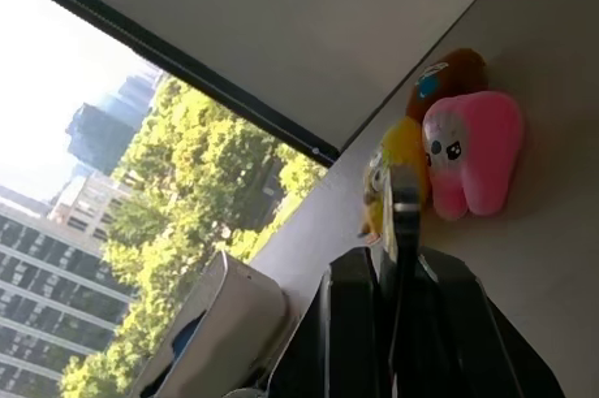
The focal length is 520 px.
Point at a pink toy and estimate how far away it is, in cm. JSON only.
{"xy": [473, 130], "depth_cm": 35.9}
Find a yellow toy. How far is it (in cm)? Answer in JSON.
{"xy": [400, 147], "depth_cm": 42.6}
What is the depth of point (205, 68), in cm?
79.9
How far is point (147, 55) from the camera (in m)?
0.793
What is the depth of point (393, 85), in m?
0.793
